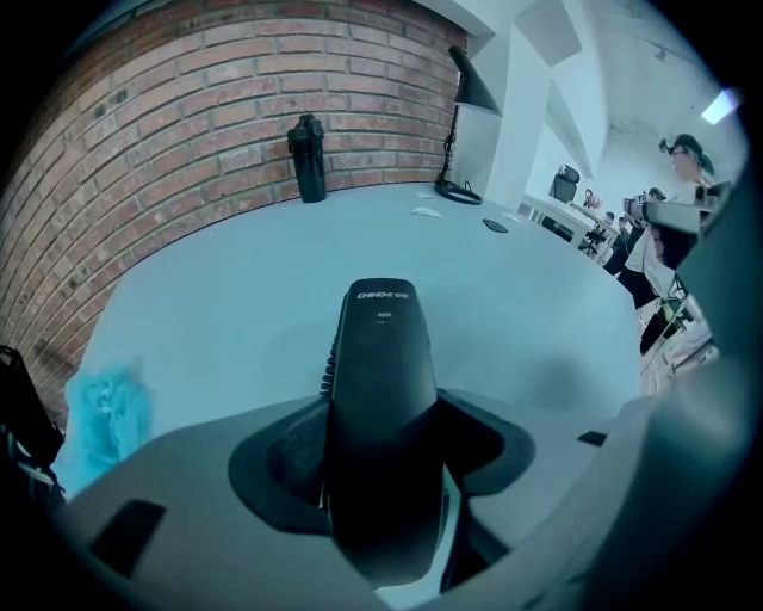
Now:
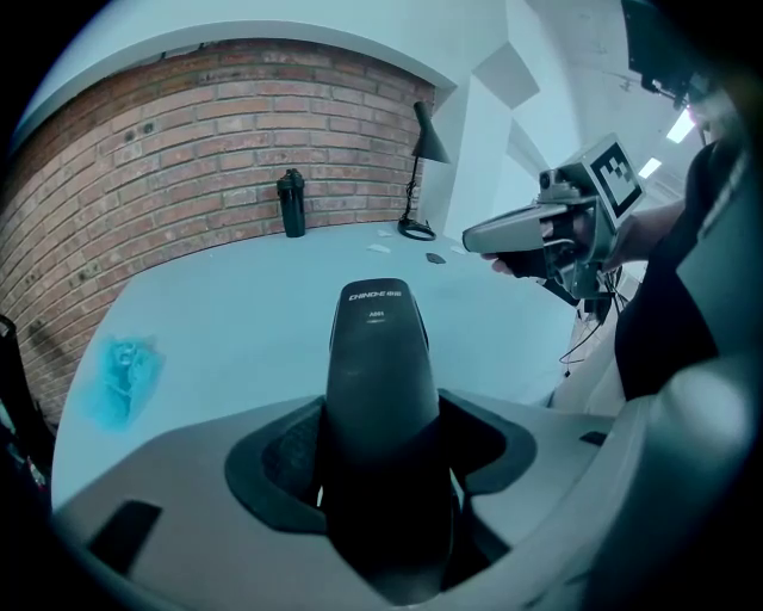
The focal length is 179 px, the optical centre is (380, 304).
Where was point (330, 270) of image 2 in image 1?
[375, 240]
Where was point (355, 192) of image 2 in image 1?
[383, 147]
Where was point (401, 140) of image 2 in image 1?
[433, 88]
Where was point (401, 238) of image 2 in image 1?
[444, 200]
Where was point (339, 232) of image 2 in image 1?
[367, 194]
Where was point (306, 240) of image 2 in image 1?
[327, 206]
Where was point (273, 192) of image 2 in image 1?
[283, 148]
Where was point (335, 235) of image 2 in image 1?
[365, 198]
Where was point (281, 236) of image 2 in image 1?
[296, 203]
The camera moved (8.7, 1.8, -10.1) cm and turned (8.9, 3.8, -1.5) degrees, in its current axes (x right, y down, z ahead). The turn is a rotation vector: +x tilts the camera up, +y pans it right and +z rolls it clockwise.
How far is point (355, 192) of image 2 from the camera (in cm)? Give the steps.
In image 1: (383, 147)
Lens distortion: too large to triangulate
Depth by eye ≈ 65.3 cm
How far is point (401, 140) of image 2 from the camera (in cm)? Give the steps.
In image 1: (433, 88)
Lens distortion: too large to triangulate
Depth by eye ≈ 60.3 cm
